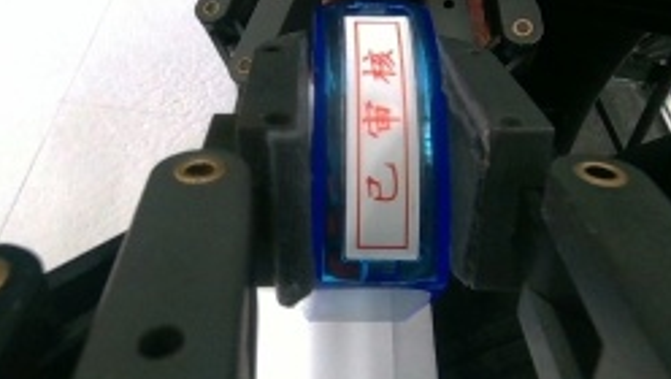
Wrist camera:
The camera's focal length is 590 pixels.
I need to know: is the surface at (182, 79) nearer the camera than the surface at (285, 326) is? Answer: no
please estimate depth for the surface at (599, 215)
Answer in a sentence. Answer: It's about 71 mm away.
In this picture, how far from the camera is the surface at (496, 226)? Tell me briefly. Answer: Roughly 88 mm.
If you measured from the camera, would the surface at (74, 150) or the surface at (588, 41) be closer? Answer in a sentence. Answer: Pretty sure it's the surface at (74, 150).
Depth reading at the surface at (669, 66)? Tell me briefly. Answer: Roughly 809 mm.
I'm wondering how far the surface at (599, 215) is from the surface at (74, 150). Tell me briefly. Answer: About 284 mm, straight-line.
